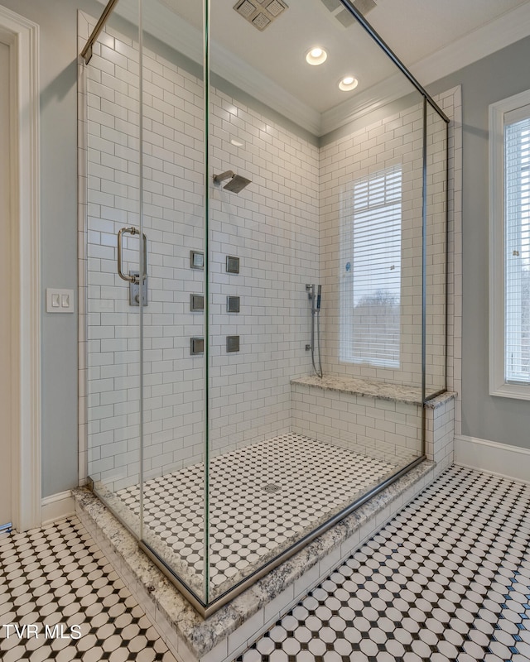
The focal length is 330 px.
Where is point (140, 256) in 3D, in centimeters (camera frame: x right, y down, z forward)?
(-56, -34, 149)

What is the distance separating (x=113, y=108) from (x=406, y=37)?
1.96m

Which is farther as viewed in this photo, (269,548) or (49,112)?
(49,112)

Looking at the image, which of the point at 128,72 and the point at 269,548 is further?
the point at 128,72

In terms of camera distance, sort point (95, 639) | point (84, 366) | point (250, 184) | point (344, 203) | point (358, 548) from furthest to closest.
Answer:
point (344, 203), point (250, 184), point (84, 366), point (358, 548), point (95, 639)

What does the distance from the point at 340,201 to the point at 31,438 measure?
2.60 meters

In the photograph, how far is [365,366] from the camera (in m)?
2.59

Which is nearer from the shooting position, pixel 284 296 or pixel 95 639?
pixel 95 639

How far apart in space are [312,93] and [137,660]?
10.3 feet

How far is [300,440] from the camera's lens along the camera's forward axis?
233cm

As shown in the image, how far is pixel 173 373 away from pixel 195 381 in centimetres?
29

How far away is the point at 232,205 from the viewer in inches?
79.0

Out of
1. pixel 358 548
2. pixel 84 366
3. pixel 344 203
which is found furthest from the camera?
pixel 344 203

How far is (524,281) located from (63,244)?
2625mm

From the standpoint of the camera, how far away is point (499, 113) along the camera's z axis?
2.09m

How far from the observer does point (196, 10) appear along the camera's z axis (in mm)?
1036

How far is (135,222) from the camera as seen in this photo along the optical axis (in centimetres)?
152

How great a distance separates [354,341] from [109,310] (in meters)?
1.84

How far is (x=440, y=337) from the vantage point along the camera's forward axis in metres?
2.32

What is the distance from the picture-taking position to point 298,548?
121 cm

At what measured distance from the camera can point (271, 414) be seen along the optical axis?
2.32 m

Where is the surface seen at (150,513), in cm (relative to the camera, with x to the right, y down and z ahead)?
(-45, 72, 130)

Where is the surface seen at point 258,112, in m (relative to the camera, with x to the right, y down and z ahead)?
(-0.04, -1.47, 2.22)
